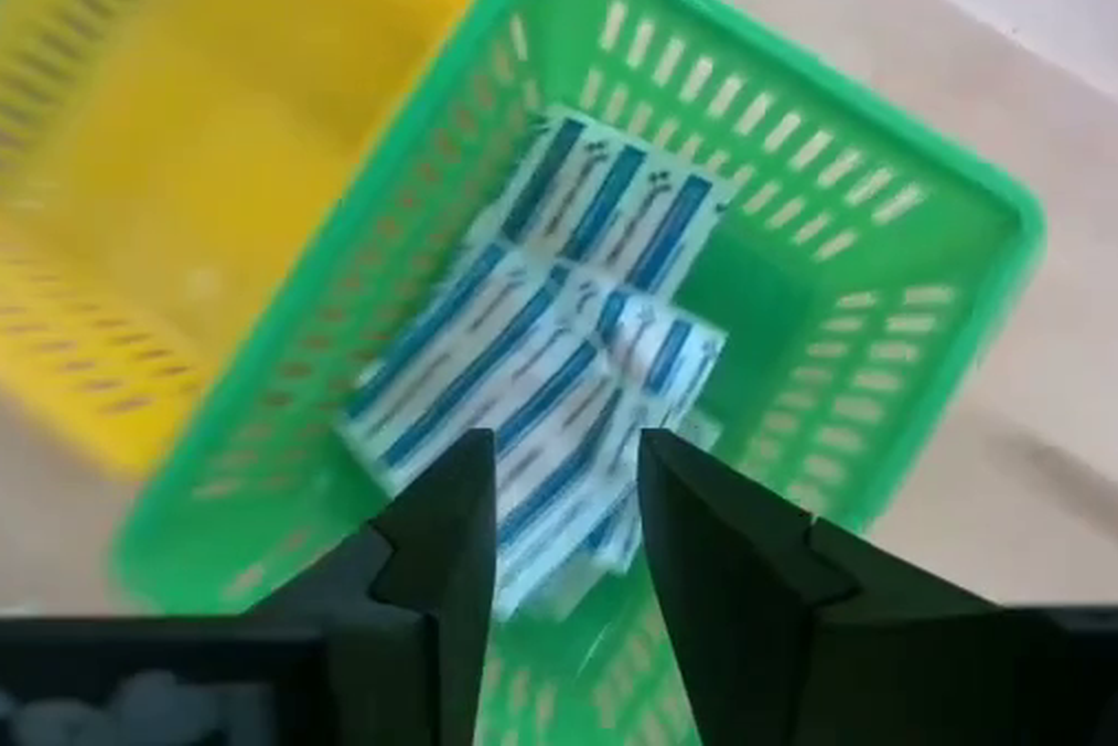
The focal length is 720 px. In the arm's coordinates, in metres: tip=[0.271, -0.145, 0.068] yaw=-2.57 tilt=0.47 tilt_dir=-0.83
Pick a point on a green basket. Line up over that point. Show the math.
Green basket: at (858, 274)
Spot straight below the gripper: (582, 457)
Error right in the image ~ 0.067 m
Error up in the image ~ 0.044 m
Image right, in the arm's axes = (cos(yaw), sin(yaw)) = (cos(-2.57), sin(-2.57)) = (-0.841, -0.541)
Image up, in the arm's axes = (-sin(yaw), cos(yaw)) = (0.541, -0.841)
Move = error right * image right + error up * image up = 0.067 * (-0.841, -0.541) + 0.044 * (0.541, -0.841) = (-0.033, -0.073) m
Goal = tip + move = (0.271, -0.145) + (-0.033, -0.073) = (0.238, -0.218) m
Distance to move = sqrt((-0.033)**2 + (-0.073)**2) = 0.080 m
Lined up before the move (within 0.02 m)? 0.080 >= 0.02, so no
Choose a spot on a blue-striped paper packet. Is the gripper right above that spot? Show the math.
Blue-striped paper packet: at (609, 206)
Spot straight below the gripper: (582, 457)
Error right in the image ~ 0.007 m
Error up in the image ~ 0.060 m
Image right, in the arm's axes = (cos(yaw), sin(yaw)) = (cos(-2.57), sin(-2.57)) = (-0.841, -0.541)
Image up, in the arm's axes = (-sin(yaw), cos(yaw)) = (0.541, -0.841)
Move = error right * image right + error up * image up = 0.007 * (-0.841, -0.541) + 0.060 * (0.541, -0.841) = (0.027, -0.054) m
Goal = tip + move = (0.271, -0.145) + (0.027, -0.054) = (0.298, -0.199) m
Distance to move = sqrt(0.027**2 + (-0.054)**2) = 0.060 m
Lined up (within 0.02 m)? 0.060 >= 0.02, so no
